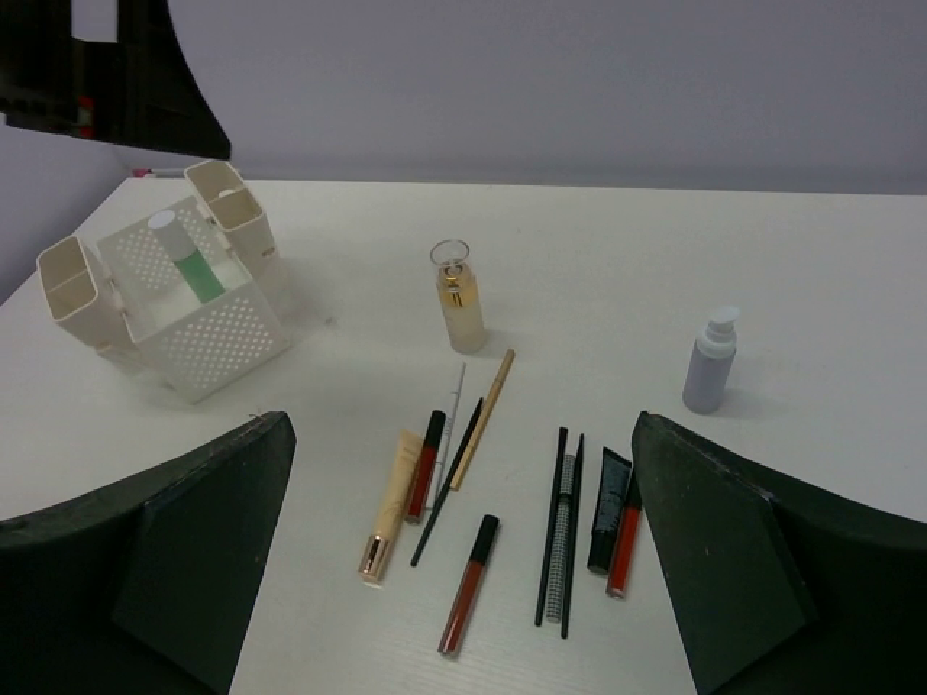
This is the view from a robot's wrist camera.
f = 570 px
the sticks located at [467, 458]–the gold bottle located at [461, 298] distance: 14.1 cm.
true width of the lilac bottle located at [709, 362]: 3.2 cm.
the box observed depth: 54.1 cm.
